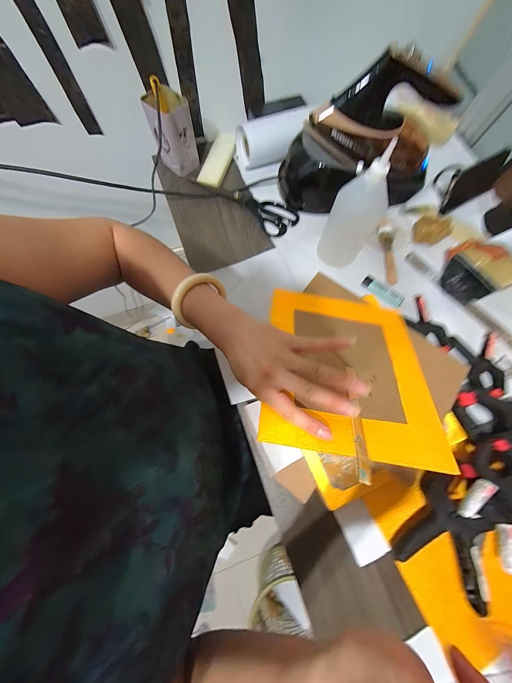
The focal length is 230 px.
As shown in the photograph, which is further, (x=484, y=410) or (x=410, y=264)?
(x=410, y=264)

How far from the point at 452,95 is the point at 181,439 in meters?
0.650

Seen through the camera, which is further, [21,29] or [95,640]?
[21,29]

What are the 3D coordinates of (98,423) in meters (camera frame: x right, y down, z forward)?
(-0.127, 0.066, 0.188)

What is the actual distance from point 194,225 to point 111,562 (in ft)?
1.629

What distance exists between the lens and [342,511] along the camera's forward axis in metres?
0.338

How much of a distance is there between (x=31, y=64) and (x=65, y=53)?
0.195 ft

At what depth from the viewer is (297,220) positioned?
483 mm

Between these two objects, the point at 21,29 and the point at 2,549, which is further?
the point at 21,29

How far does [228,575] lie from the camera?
33.94 inches

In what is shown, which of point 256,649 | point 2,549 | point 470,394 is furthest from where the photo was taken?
point 470,394

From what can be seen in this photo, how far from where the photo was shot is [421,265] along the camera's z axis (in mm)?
462

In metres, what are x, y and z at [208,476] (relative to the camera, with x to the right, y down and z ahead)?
(-0.053, 0.152, 0.261)

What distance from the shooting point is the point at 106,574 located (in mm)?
156

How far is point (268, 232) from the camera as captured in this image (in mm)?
473

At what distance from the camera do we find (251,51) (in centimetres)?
42.6

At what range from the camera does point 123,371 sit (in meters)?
0.221

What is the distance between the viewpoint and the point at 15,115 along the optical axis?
15.70 inches

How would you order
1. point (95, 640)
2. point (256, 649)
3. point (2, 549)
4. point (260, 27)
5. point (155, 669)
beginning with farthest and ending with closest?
1. point (260, 27)
2. point (256, 649)
3. point (155, 669)
4. point (95, 640)
5. point (2, 549)

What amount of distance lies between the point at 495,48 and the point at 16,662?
3.471ft

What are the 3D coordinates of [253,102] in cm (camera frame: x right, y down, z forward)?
(-0.6, -51.7, 50.3)

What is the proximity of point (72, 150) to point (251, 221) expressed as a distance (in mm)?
386

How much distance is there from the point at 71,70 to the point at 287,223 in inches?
16.19
